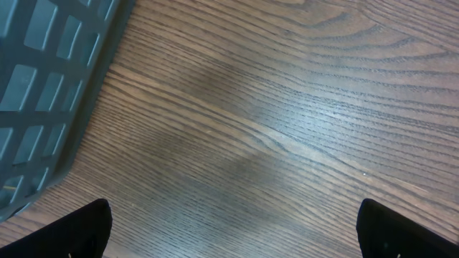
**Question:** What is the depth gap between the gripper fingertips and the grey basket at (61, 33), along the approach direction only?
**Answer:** 3.0 in

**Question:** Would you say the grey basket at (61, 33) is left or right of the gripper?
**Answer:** left

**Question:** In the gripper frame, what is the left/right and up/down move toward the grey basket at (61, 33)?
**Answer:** left 4.0 in / up 2.5 in

